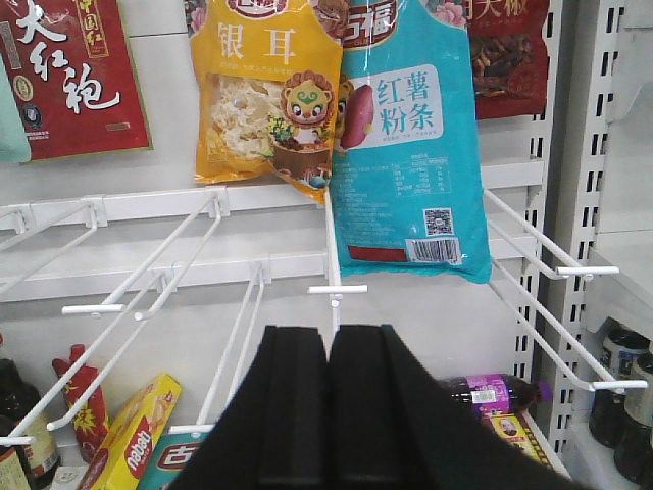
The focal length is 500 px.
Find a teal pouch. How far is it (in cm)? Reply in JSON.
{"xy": [406, 188], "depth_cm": 52.7}
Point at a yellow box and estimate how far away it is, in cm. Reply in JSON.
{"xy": [116, 469], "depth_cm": 57.8}
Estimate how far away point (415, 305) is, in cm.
71.8
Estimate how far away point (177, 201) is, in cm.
61.8
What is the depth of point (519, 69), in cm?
55.0
